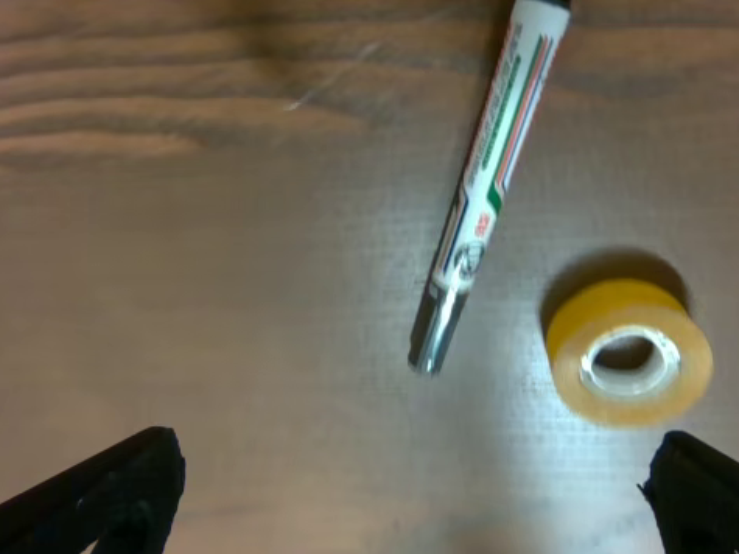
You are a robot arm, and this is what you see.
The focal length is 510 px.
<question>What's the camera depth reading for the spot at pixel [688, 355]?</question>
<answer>0.172 m</answer>
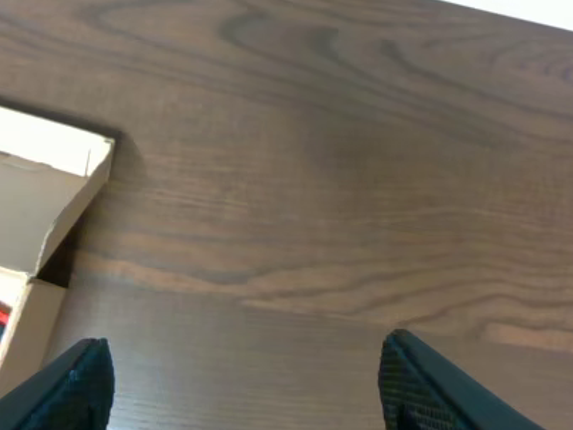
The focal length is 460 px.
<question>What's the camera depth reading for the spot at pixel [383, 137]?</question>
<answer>0.464 m</answer>
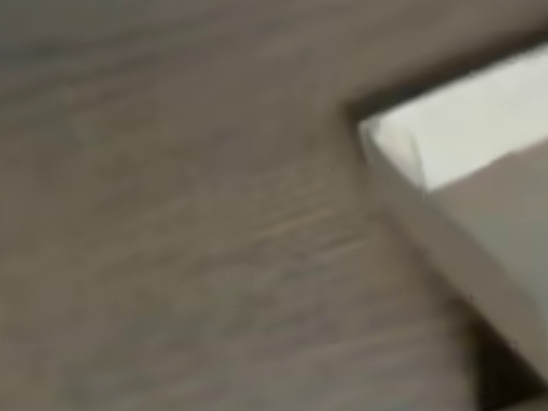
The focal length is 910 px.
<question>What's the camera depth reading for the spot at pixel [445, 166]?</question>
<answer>0.410 m</answer>
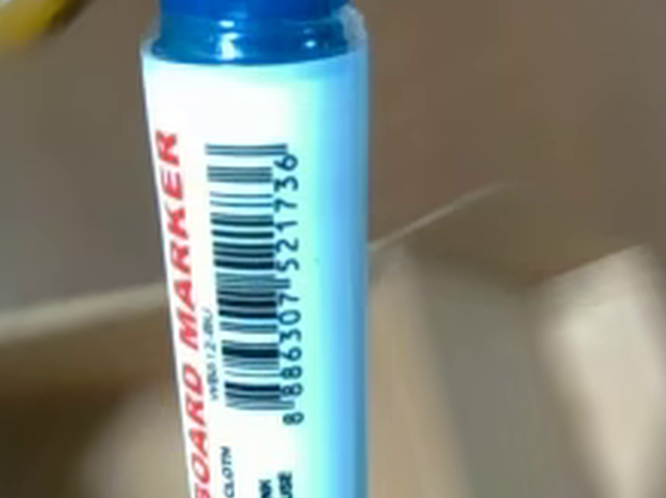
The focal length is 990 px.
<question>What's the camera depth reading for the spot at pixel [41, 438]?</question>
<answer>0.330 m</answer>
